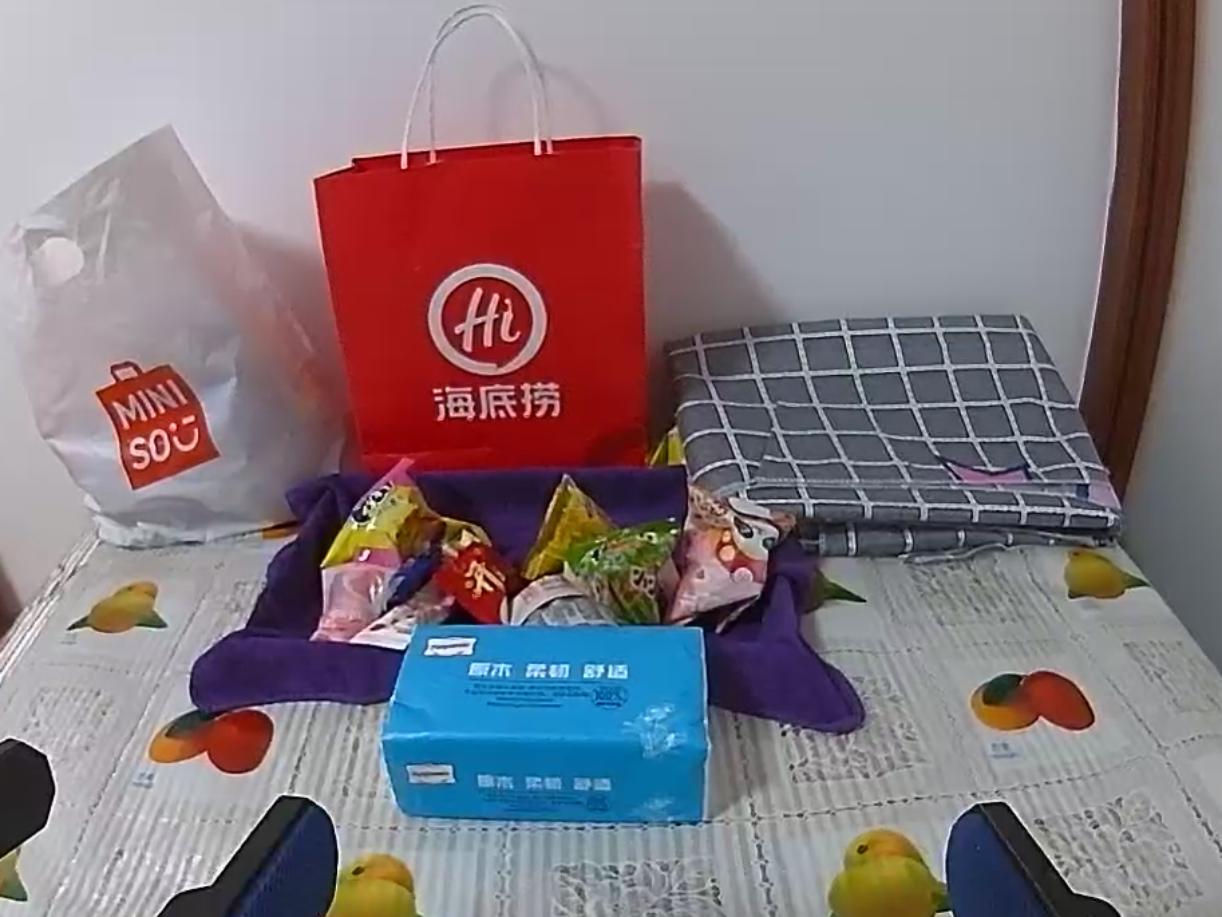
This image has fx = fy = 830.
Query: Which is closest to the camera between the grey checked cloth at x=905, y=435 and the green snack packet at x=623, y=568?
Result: The green snack packet
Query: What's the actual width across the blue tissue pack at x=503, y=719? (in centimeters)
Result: 9.8 centimeters
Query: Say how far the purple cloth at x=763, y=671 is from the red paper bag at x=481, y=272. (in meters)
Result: 0.329 meters
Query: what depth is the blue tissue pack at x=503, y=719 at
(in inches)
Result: 14.8 inches
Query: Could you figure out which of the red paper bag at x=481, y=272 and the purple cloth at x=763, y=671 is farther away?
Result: The red paper bag
